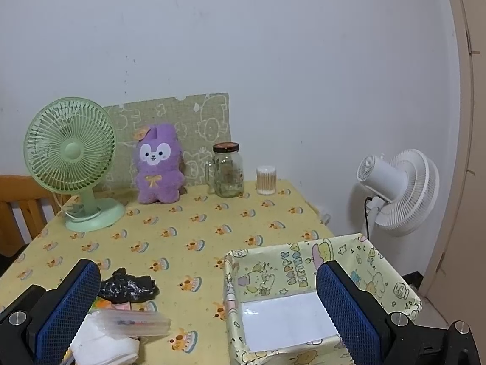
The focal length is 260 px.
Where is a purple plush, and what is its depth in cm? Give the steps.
Position in the image: (158, 179)
Opposite edges: (156, 125), (161, 202)
Apparent size = sqrt((161 - 156)**2 + (202 - 125)**2) = 77 px
Real size ~ 21.8 cm
Depth = focal length * real size / apparent size = 260 * 21.8 / 77 = 73.6 cm
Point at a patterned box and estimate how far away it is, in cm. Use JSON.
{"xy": [272, 271], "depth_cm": 31.6}
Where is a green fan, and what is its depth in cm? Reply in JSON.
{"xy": [69, 145], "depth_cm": 47.7}
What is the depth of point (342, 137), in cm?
77.7
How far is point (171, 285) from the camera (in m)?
0.403
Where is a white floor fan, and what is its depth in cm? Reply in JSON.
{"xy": [404, 183], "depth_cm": 62.6}
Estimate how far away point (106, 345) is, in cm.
23.8
